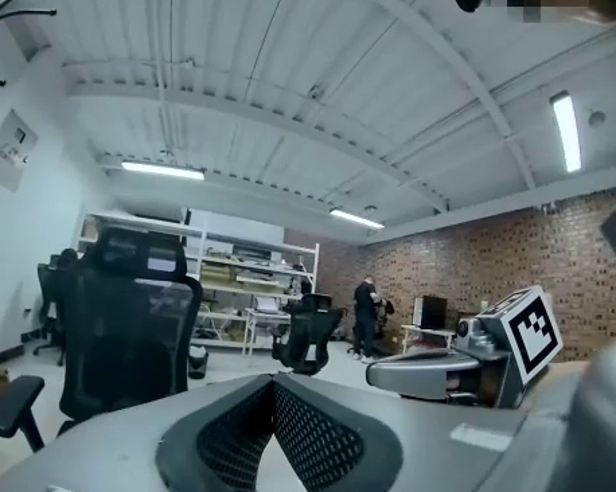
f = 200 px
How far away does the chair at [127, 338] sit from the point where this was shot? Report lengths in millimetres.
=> It's roughly 451mm from the lens.
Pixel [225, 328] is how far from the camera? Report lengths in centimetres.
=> Estimated at 270.8cm.
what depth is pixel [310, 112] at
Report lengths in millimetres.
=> Its depth is about 1905mm.
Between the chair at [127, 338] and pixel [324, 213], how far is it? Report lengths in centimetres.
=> Around 369.8cm, point to point.
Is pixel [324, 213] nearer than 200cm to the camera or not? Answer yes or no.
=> no
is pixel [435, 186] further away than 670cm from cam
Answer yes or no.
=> no
